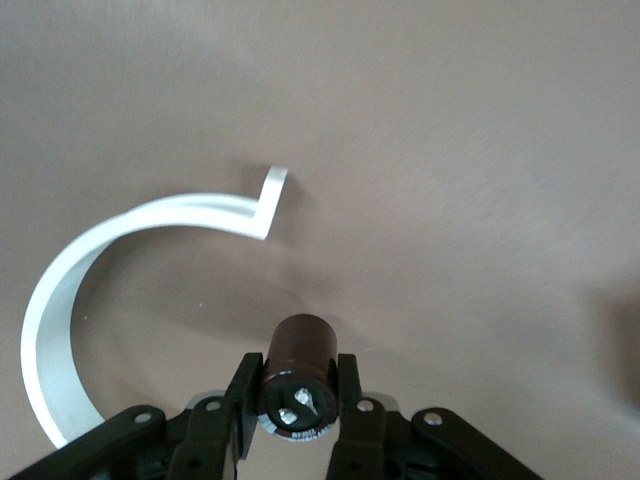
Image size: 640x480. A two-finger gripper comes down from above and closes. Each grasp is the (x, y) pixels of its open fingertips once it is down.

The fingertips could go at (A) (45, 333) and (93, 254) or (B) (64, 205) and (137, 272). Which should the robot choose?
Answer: B

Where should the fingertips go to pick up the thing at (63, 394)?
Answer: [[65, 222], [125, 269]]

